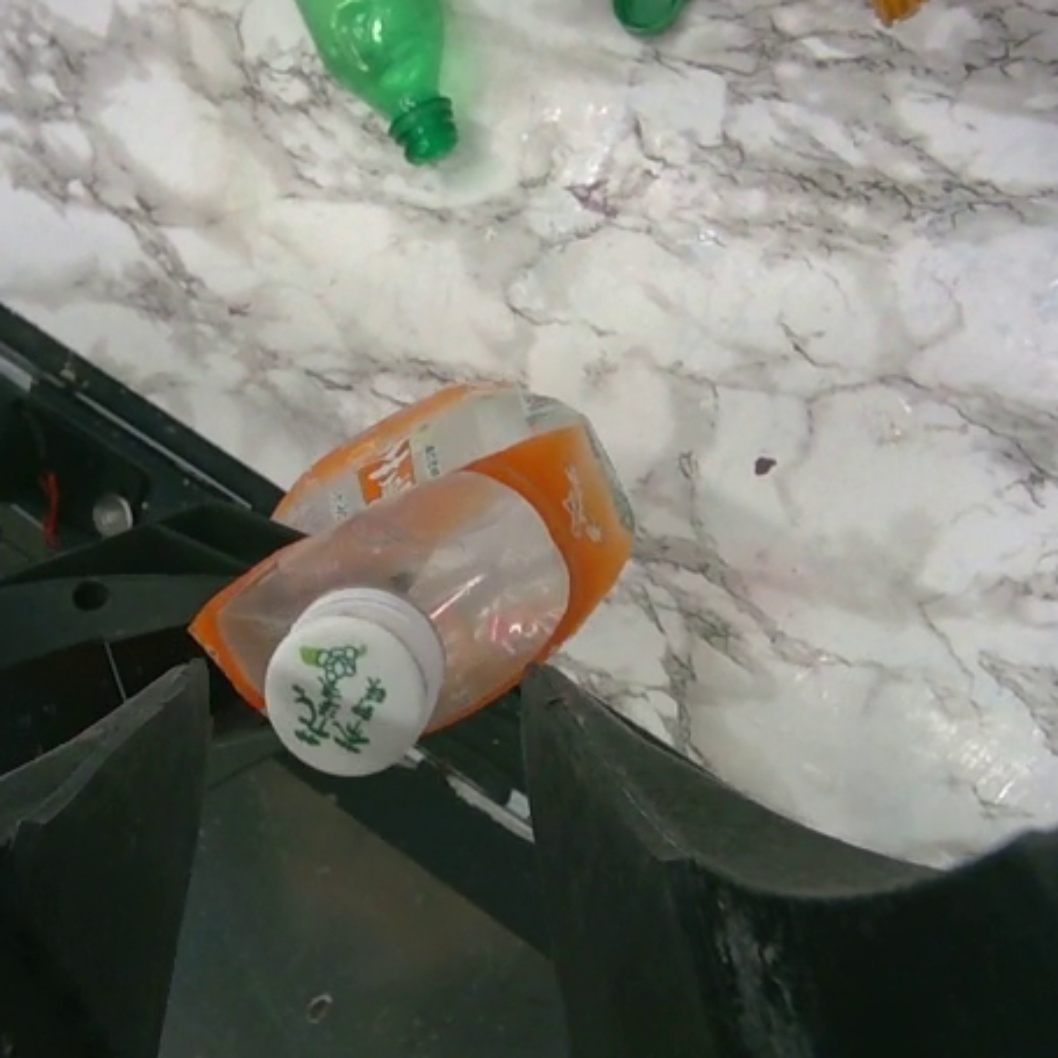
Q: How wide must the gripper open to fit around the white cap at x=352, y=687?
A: About 2.8 centimeters.
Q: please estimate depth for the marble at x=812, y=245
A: About 38.9 centimeters.
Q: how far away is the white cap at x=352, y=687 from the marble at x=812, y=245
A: About 33.7 centimeters.
